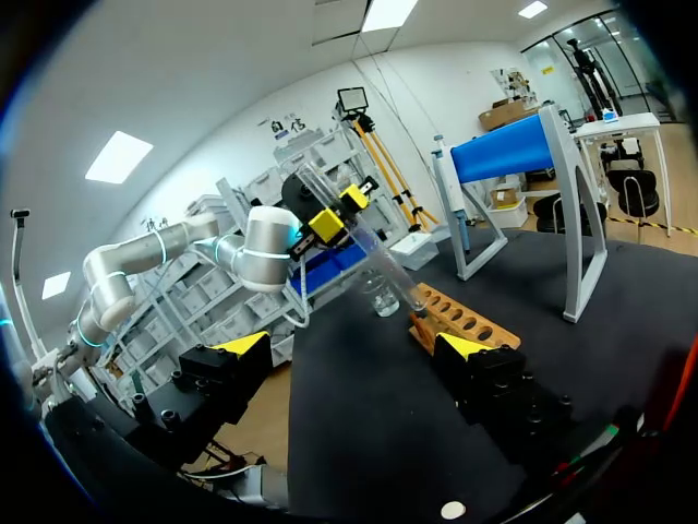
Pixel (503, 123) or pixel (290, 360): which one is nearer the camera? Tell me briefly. pixel (290, 360)
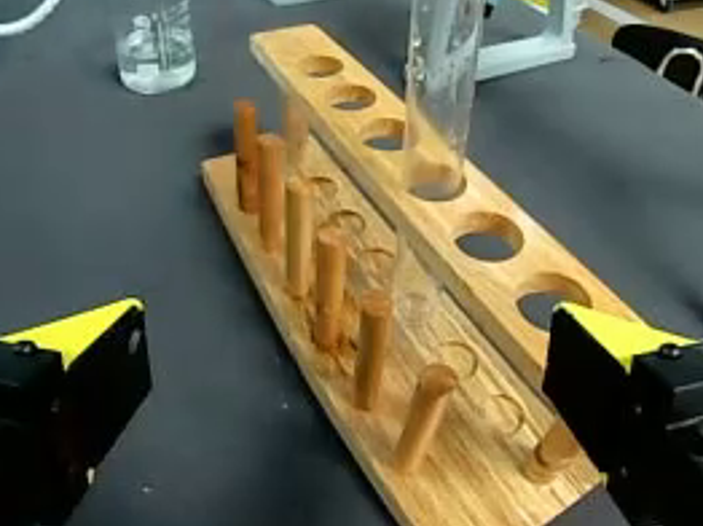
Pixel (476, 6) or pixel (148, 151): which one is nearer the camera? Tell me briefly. pixel (476, 6)
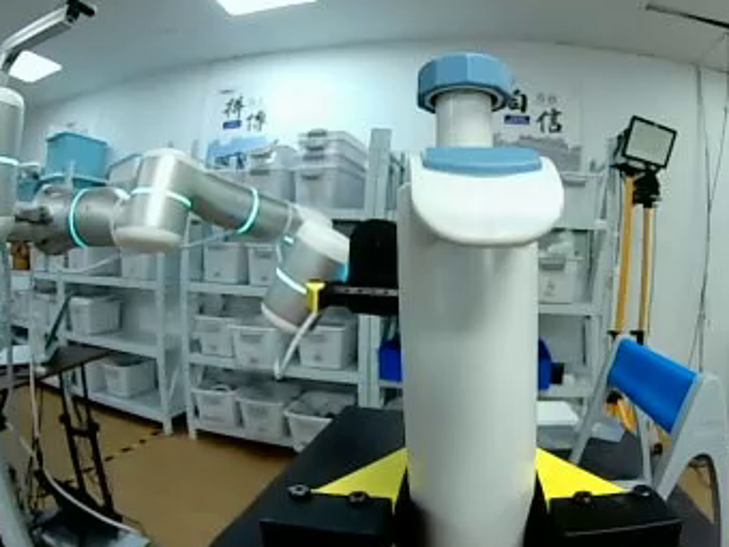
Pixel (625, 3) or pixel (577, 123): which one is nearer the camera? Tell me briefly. pixel (625, 3)
